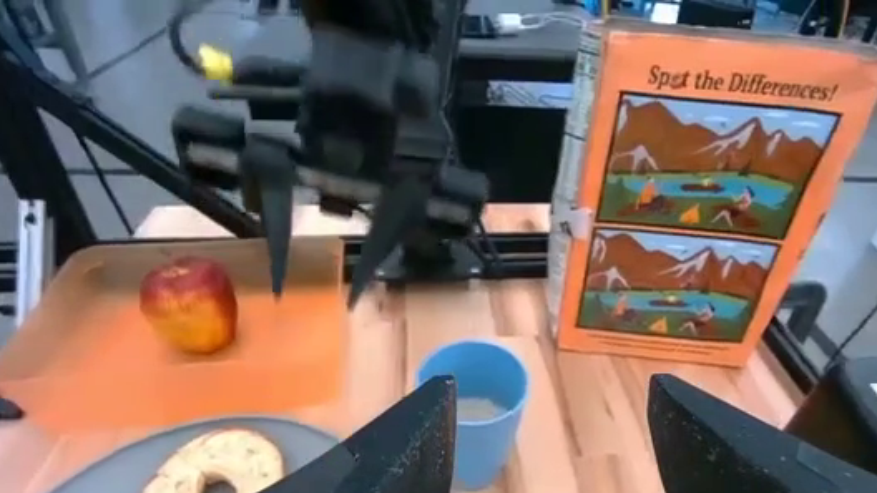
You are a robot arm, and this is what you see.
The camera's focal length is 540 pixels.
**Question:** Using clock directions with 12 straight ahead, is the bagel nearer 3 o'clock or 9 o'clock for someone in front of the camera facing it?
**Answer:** 3 o'clock.

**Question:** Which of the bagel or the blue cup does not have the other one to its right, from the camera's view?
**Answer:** The blue cup.

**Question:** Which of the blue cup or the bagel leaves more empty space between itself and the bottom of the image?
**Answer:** The blue cup.

